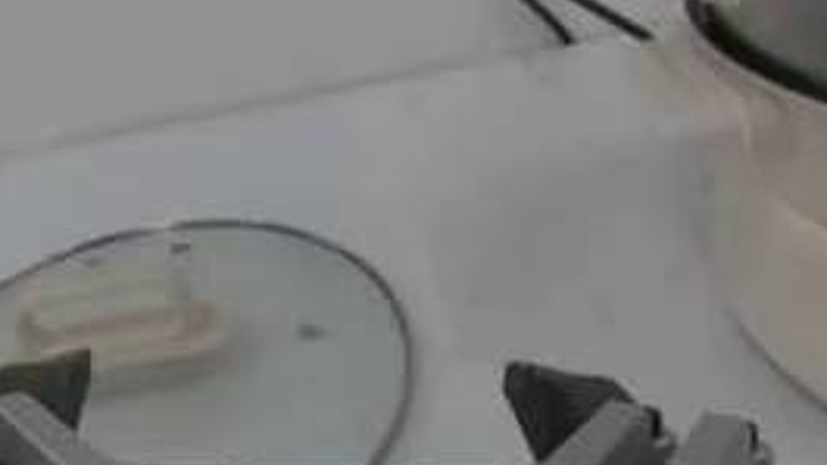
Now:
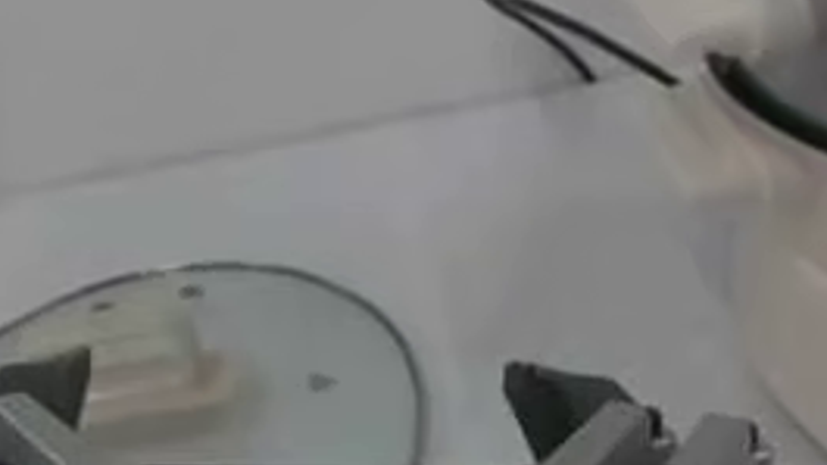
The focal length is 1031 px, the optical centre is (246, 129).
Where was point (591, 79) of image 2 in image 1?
[570, 41]
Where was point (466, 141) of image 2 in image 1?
[449, 101]
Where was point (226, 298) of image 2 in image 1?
[216, 252]
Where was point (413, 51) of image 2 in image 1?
[396, 13]
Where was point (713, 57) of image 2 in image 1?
[693, 4]
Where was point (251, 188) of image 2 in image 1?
[237, 149]
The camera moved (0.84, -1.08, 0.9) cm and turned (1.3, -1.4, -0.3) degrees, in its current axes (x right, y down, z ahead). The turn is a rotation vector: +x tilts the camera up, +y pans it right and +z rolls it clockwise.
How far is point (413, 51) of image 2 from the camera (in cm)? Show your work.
Match in image 1: (396, 13)
Lens distortion: small
Corrected for the turn = (396, 13) rotated by (-1.3, 1.4, 0.3) degrees = (422, 37)
Parallax in y = 37 - 51 = -14 px
Pixels from centre = 37 - 129 = -92 px
Depth = (focal length · move down - pixels from centre · move ahead) / parallax = (1031 · (-1.08) - (-92) · 0.9) / (-14) = (-1113.48 - (-82.8)) / (-14) = -1030.68 / (-14) = 73.6 cm
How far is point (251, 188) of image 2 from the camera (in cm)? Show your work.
Match in image 1: (237, 149)
Lens distortion: small
Corrected for the turn = (237, 149) rotated by (-1.3, 1.4, 0.3) degrees = (262, 172)
Parallax in y = 172 - 188 = -16 px
Pixels from centre = 172 - 129 = 43 px
Depth = (focal length · move down - pixels from centre · move ahead) / parallax = (1031 · (-1.08) - 43 · 0.9) / (-16) = (-1113.48 - 38.7) / (-16) = -1152.18 / (-16) = 72.0 cm
